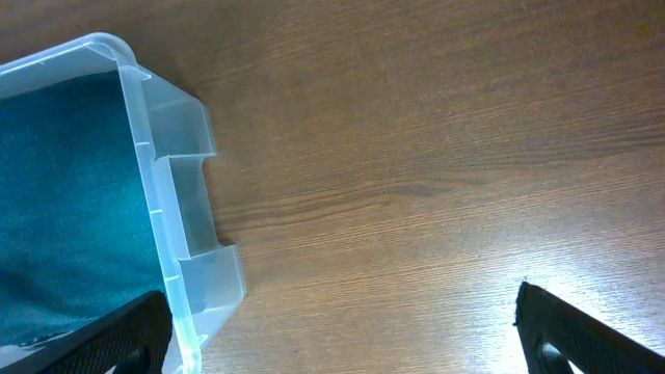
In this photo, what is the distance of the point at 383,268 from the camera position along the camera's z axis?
1.165 ft

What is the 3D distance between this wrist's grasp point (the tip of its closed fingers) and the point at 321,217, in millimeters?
270

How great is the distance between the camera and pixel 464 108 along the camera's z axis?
336 millimetres

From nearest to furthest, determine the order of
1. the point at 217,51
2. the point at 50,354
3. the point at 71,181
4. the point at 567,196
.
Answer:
the point at 50,354, the point at 71,181, the point at 567,196, the point at 217,51

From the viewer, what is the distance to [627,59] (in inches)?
12.20

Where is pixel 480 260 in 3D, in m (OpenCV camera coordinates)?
(0.152, 0.075, 0.338)

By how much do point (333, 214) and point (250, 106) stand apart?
0.150 metres

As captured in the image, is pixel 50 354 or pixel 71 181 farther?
pixel 71 181

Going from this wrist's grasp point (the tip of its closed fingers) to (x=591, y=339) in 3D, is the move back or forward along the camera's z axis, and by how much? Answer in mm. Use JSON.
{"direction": "back", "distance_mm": 28}

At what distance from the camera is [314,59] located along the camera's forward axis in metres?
0.360

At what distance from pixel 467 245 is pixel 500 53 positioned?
193 mm

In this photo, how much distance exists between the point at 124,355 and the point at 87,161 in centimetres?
27.6

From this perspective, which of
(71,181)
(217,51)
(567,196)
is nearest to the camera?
(71,181)

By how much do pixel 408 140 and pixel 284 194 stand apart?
0.145 metres

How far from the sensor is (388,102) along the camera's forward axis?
348 millimetres

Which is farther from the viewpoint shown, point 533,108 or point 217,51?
point 217,51

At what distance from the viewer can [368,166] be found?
1.161ft

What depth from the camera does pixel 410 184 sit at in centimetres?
34.7

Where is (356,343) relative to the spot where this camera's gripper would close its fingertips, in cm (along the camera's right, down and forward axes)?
(3.0, 13.6, 26.9)

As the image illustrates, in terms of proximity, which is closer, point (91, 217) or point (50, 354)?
point (50, 354)

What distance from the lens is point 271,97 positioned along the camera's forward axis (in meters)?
0.369

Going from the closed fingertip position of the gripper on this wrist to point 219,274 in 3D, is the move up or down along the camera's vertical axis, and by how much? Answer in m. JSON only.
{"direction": "down", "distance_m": 0.059}

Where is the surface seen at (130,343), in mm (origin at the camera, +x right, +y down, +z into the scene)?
(-46, 37, 77)

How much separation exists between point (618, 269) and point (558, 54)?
21.3cm

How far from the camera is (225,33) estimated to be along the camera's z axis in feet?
1.233

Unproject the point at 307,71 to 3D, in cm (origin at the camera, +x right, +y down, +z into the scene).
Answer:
(-2.4, -12.3, 36.1)

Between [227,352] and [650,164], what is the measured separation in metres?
0.476
